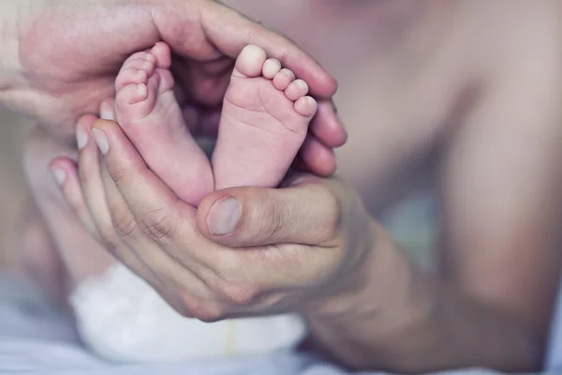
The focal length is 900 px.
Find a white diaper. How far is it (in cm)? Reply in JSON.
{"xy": [162, 328], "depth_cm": 55.8}
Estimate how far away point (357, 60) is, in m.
0.615
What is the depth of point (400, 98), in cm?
62.7
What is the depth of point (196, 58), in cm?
49.4
